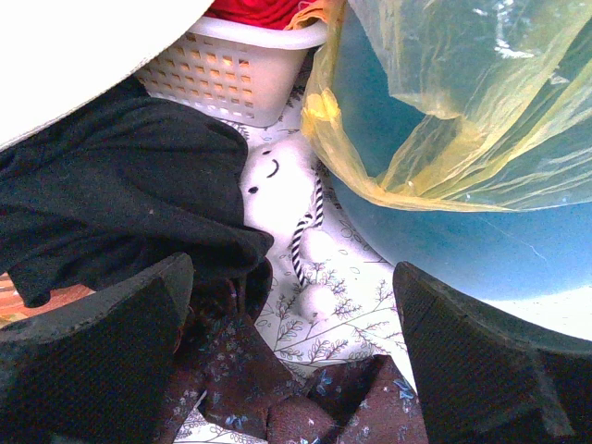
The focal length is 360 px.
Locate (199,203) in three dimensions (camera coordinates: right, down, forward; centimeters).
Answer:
(-4.8, -1.3, 17.9)

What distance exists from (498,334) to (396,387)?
12.1cm

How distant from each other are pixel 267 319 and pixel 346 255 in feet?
0.229

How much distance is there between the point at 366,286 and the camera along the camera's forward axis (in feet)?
0.795

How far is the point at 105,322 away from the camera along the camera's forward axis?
0.277 ft

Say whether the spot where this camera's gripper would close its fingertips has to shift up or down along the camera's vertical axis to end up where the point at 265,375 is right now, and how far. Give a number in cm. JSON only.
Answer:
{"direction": "down", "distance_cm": 5.8}

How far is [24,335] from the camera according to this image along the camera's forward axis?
67 mm

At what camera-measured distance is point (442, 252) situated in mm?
185

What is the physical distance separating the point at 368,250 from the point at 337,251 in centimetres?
2.2

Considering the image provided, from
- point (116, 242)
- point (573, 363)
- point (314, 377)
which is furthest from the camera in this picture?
point (314, 377)

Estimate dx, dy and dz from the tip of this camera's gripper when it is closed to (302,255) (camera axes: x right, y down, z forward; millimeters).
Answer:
(6, 2, 85)

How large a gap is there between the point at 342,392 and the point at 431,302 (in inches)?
4.39

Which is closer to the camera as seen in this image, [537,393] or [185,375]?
[537,393]

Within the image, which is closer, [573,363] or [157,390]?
[573,363]

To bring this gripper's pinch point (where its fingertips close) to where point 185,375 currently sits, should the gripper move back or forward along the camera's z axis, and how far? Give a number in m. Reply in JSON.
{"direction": "forward", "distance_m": 0.026}

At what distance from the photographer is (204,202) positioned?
0.595 ft

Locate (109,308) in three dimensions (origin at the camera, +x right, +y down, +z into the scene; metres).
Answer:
(-0.046, 0.020, 0.089)

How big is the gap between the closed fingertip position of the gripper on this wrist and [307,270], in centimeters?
9.4

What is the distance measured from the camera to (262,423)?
0.171 m

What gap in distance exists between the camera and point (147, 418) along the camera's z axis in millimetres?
111

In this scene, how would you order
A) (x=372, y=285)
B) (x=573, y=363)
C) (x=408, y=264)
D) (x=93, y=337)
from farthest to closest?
(x=372, y=285) > (x=408, y=264) > (x=93, y=337) > (x=573, y=363)

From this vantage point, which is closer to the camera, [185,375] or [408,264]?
[408,264]

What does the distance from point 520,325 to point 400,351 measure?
0.146 m

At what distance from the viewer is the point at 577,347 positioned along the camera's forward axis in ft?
0.217

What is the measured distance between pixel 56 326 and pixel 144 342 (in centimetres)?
3.5

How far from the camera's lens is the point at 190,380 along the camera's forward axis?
0.176 m

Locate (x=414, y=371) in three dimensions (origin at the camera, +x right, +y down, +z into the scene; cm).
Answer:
(4.1, 4.9, 12.4)
